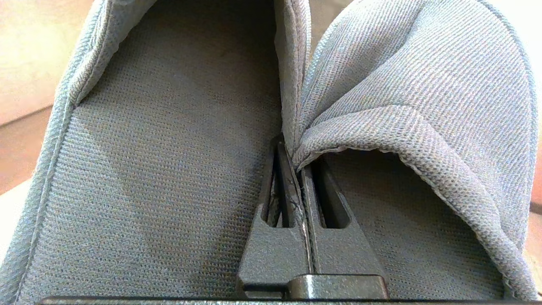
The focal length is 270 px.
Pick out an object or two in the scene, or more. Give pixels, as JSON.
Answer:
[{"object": "slippers", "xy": [169, 148]}]

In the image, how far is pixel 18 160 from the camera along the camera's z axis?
0.99 m

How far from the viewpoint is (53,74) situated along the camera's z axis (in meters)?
1.22
